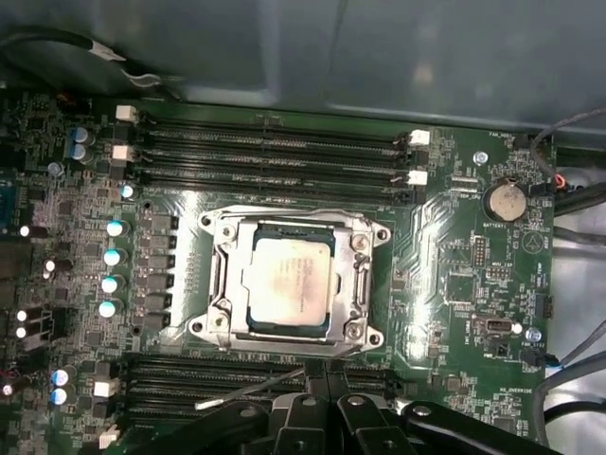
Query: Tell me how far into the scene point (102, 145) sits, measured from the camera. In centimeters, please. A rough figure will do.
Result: I'd say 20 cm.
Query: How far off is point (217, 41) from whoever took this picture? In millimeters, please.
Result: Roughly 147 mm from the viewpoint.
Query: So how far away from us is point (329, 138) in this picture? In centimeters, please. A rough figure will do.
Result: Close to 20 cm.
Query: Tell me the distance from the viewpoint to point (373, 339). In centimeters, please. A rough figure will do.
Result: It's about 20 cm away.
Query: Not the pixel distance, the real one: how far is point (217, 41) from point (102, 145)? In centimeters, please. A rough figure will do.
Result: They're about 9 cm apart.
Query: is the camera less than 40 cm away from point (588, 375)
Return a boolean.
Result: true
